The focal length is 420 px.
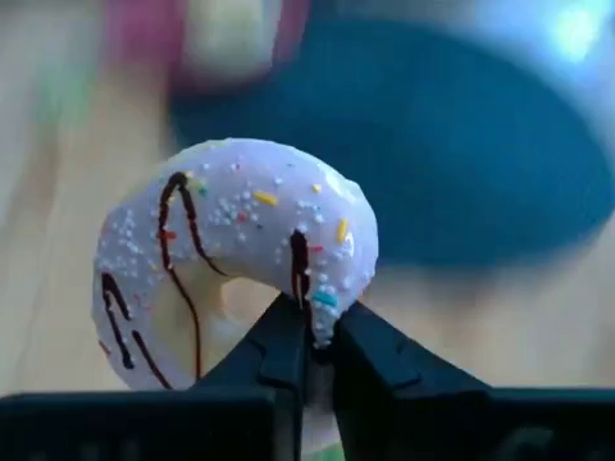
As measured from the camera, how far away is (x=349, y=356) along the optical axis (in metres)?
0.076

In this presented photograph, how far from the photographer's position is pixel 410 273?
0.861 ft

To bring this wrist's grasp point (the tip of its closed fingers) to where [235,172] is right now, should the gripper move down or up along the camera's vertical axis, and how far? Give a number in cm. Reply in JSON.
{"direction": "up", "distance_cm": 3.2}

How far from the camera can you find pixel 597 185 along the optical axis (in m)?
0.319

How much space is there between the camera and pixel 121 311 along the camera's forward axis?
0.336 feet

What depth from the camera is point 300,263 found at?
0.290 ft

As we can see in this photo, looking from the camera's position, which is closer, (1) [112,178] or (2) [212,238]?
(2) [212,238]

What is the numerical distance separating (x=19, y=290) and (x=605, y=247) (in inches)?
14.59

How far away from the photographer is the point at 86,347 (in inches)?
8.59

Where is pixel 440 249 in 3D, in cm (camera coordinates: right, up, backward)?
(8.4, -1.2, -27.4)

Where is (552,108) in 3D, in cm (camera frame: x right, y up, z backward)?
(20.6, 10.3, -36.5)

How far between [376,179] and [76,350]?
0.219 metres

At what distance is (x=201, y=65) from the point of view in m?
0.360

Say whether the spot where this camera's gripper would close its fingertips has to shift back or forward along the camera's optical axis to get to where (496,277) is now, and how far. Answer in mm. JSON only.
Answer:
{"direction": "forward", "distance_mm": 157}

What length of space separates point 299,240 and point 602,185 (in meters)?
0.318

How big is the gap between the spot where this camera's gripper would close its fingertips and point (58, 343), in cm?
18.2

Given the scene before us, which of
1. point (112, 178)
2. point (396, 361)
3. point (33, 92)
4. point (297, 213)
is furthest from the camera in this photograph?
point (33, 92)

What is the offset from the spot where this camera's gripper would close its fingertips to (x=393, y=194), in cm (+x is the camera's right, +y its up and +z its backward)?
(5.7, 4.4, -18.7)

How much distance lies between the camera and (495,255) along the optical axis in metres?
0.276

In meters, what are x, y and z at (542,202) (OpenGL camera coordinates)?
(0.164, 0.019, -0.304)

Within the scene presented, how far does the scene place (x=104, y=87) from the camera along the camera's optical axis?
0.334 m

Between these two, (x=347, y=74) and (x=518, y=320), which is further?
(x=347, y=74)

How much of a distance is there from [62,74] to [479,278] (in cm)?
36.2

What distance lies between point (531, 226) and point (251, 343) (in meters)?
0.272

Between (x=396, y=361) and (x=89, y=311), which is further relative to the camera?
(x=89, y=311)

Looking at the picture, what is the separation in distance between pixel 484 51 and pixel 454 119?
10.9 cm

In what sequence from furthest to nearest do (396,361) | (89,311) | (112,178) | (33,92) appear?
1. (33,92)
2. (112,178)
3. (89,311)
4. (396,361)
